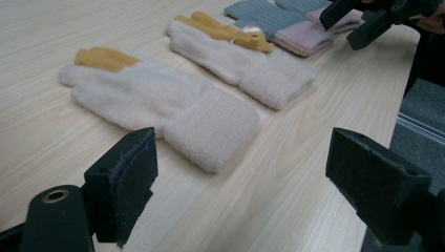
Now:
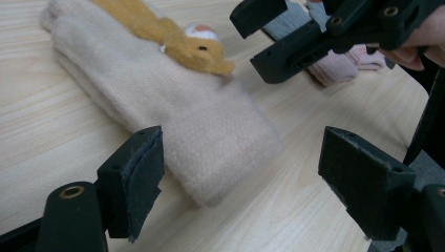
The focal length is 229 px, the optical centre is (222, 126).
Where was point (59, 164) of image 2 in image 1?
hidden
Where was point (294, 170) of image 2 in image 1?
[290, 131]
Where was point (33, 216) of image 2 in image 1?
hidden
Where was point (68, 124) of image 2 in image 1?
[95, 143]
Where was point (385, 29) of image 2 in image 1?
moved
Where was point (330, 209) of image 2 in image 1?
hidden
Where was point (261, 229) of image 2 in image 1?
[270, 183]
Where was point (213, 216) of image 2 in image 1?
[225, 182]
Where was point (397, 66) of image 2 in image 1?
hidden
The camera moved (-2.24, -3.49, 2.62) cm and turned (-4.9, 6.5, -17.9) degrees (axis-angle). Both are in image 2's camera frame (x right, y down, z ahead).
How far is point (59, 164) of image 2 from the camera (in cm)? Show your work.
Match in image 1: hidden, so can't triangulate
Estimated depth ≈ 12.9 cm
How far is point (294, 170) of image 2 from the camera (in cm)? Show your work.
Match in image 1: (290, 131)
Lens distortion: small
Without the rotation = (290, 131) rotated by (4.9, -6.5, 17.9) degrees = (261, 128)
Shift in y = 128 − 170 = -42 px
Pixels from centre = 128 − 126 = 2 px
Depth = (focal length × move down − pixels from centre × move ahead) / shift = (229 × (-3.49) − 2 × 2.62) / (-42) = (-799.21 − 5.24) / (-42) = -804.45 / (-42) = 19.2 cm
